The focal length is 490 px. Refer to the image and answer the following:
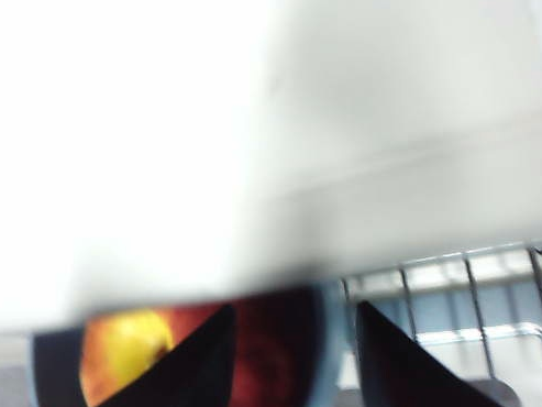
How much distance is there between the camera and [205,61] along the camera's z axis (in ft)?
0.215

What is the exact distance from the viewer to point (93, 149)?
7.6 centimetres

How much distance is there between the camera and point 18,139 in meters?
0.080

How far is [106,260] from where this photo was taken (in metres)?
0.074

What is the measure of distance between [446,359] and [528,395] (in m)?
0.036

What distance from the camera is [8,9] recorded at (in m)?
0.070

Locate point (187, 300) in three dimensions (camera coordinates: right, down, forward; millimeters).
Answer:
(-12, 14, 70)

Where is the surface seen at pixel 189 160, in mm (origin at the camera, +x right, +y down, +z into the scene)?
(-11, -6, 68)

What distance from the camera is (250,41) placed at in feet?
0.206

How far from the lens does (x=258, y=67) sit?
2.49 inches

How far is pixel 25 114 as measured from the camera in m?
0.078

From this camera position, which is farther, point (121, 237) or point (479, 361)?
point (479, 361)

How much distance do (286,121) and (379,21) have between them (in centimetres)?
1.6

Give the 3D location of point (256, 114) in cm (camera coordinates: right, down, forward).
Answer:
(-0.2, -1.1, 6.4)

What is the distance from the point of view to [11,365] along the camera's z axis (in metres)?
0.395

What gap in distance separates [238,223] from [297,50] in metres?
0.023

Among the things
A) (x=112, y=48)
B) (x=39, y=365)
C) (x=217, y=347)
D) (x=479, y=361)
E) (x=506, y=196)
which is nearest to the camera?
(x=506, y=196)

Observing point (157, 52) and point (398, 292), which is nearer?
point (157, 52)

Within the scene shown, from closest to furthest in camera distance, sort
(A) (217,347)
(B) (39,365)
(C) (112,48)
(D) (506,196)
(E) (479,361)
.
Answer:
(D) (506,196)
(C) (112,48)
(A) (217,347)
(B) (39,365)
(E) (479,361)

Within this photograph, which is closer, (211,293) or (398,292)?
(211,293)

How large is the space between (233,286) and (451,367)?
7.82 inches

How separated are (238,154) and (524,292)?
0.631 feet
